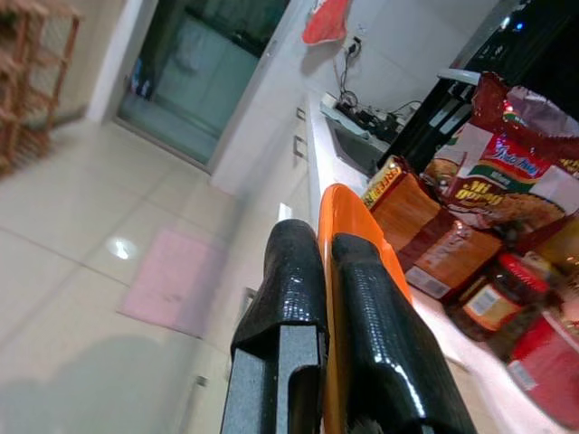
Next: pixel x=525, y=198 or pixel x=135, y=318, which is closer to the camera?
Answer: Pixel x=525, y=198 is in front.
Quick one: pixel x=444, y=122 or pixel x=403, y=200, which is farther out from the camera?
Answer: Pixel x=444, y=122.
Distance of pixel x=449, y=183 from the lens in millimeters?
Answer: The depth is 449 mm.
Does pixel x=466, y=265 sit beyond the 900 mm mark from the camera?
Answer: Nope
